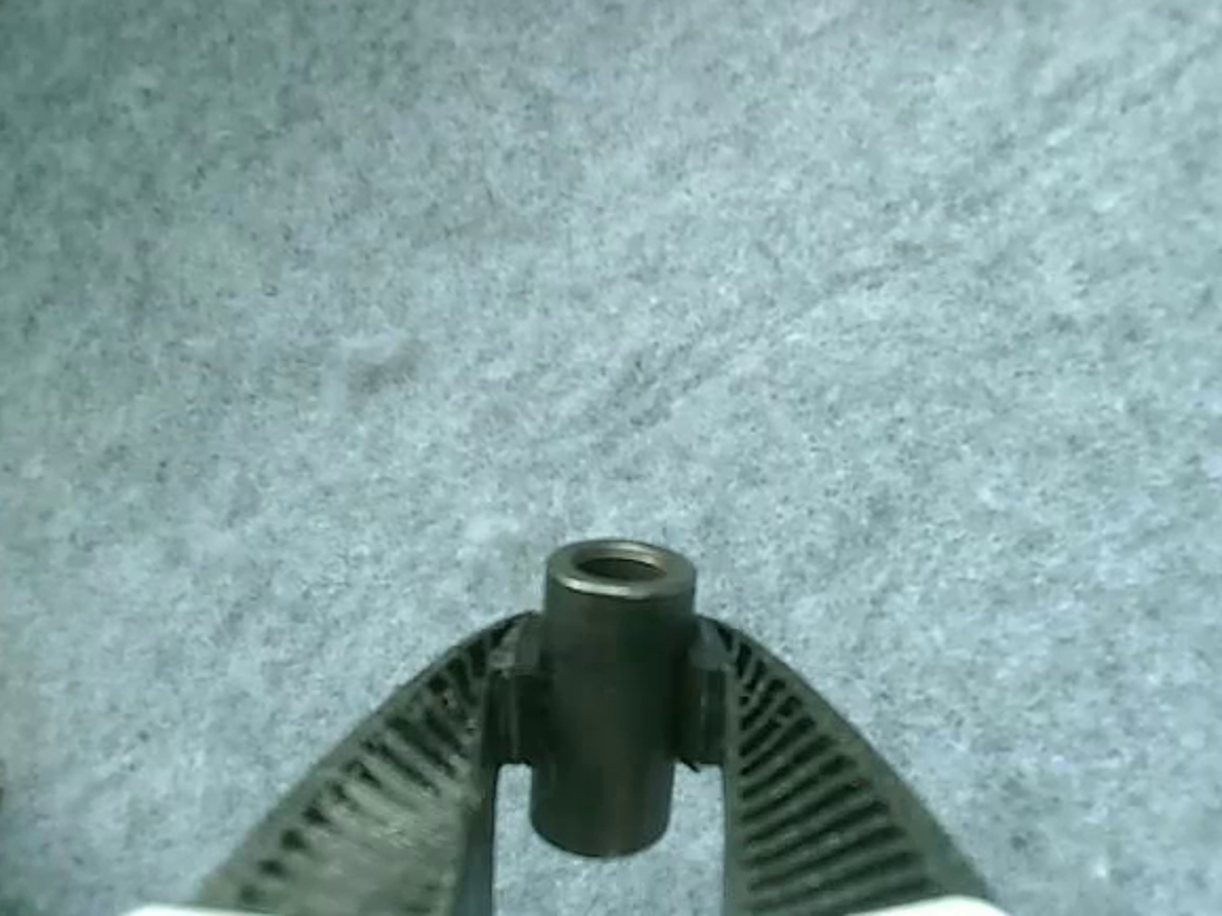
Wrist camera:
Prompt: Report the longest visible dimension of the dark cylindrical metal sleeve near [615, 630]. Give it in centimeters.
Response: 3.9cm

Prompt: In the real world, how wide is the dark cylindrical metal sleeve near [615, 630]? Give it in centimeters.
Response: 1.5cm

